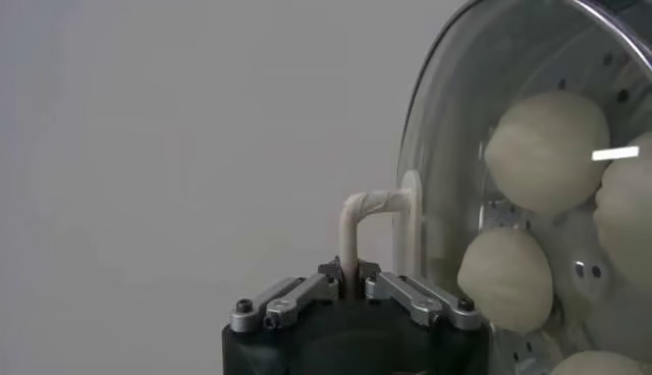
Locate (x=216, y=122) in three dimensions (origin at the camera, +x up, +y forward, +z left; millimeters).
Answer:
(99, 500, 166)

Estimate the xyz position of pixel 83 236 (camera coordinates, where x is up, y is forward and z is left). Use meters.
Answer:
(-0.067, 0.467, 0.344)

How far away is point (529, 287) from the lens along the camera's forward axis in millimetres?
218

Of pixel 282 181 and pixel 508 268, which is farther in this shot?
pixel 282 181

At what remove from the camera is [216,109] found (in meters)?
0.50

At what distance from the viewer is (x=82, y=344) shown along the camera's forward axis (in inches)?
17.87

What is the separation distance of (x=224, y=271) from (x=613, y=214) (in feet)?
1.48

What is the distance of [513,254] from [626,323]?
0.218 ft

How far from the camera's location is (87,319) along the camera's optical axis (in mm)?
457

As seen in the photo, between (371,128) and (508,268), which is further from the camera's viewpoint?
(371,128)

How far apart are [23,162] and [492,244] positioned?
598 millimetres

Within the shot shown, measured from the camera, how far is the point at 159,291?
0.47 metres

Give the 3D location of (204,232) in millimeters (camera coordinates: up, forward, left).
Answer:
(-63, 483, 178)

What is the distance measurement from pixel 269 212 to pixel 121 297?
0.23 m

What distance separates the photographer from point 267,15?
52.3 cm

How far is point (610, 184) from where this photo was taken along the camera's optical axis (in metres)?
0.13

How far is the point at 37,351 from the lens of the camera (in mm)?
448

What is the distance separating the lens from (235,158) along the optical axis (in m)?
0.50

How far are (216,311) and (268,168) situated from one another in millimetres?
217

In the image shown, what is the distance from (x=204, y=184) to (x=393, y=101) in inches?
12.31
